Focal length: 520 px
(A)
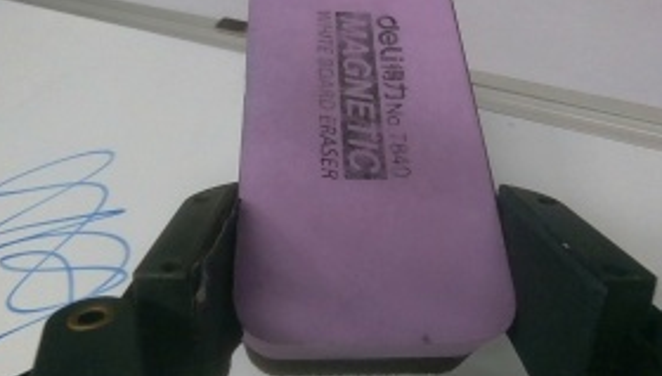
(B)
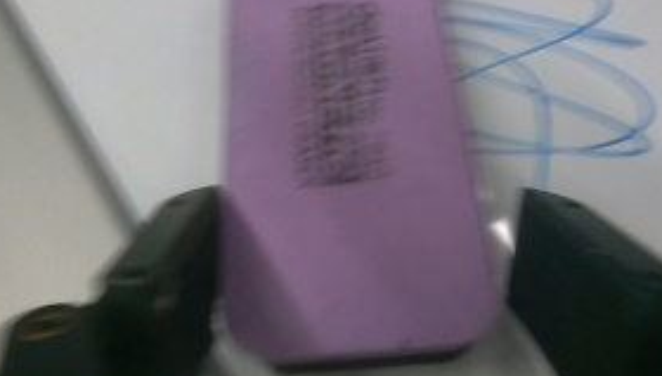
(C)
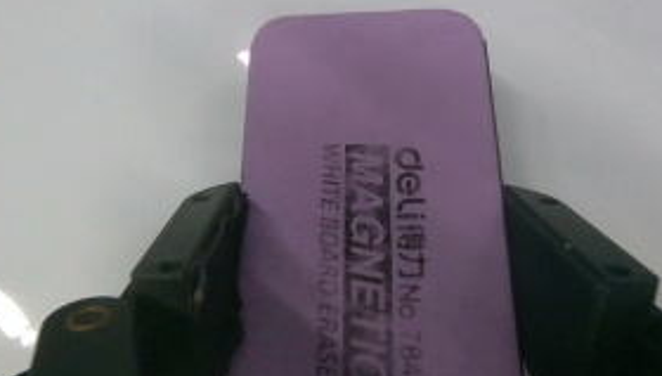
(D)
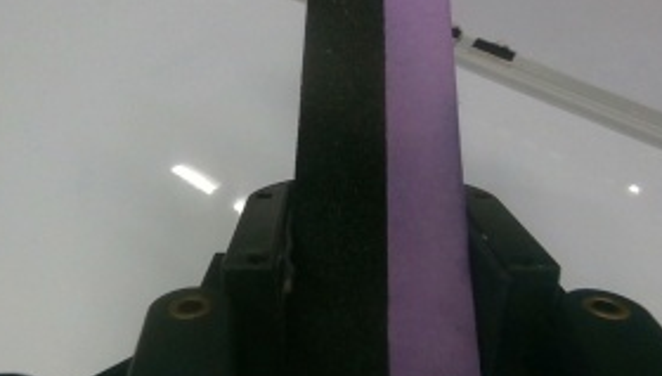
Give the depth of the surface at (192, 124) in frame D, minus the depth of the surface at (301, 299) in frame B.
12.1 cm
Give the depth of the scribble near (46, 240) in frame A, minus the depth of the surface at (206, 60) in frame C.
7.0 cm
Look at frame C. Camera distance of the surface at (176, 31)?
About 15.1 cm
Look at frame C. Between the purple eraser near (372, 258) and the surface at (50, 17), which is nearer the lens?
The purple eraser near (372, 258)
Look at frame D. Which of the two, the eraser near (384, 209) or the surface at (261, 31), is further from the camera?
The surface at (261, 31)
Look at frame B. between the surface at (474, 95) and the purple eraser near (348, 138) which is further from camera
The surface at (474, 95)
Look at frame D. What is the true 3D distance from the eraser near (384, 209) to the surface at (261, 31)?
About 16.6 cm
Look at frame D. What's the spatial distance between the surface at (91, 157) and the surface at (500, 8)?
About 20.4 cm
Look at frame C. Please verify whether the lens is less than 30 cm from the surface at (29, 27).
Yes
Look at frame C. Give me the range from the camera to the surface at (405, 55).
About 10.2 cm
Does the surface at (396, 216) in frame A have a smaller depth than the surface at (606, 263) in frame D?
Yes
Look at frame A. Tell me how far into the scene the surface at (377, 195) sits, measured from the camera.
About 9.3 cm
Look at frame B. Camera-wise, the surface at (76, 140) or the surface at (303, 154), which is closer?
The surface at (303, 154)
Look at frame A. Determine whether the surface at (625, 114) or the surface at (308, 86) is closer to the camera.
The surface at (308, 86)
